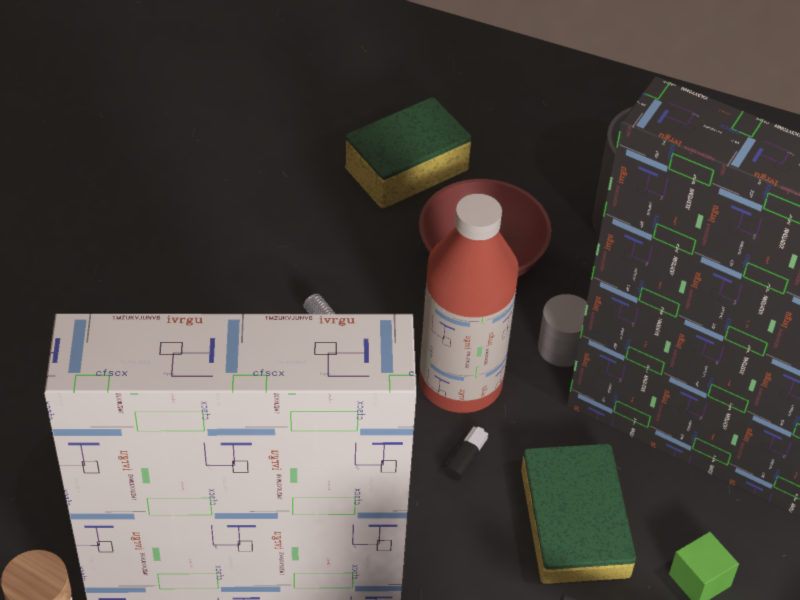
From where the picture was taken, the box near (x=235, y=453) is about 0.911 metres away.
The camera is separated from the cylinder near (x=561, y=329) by 1.218 metres.
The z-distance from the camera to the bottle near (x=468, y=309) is 1.127 metres.
